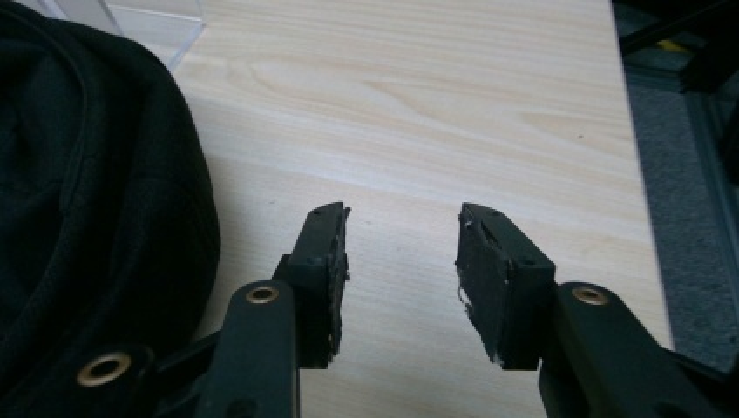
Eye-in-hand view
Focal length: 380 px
Looking at the spot at pixel <318, 396> and the spot at pixel <112, 265>, what sits nearer the lens is the spot at pixel <112, 265>.
Looking at the spot at pixel <427, 295> and the spot at pixel <112, 166>, what sits nearer the lens is the spot at pixel <112, 166>.
Looking at the spot at pixel <318, 35> and the spot at pixel <664, 91>, what sits nearer the lens is the spot at pixel <318, 35>.
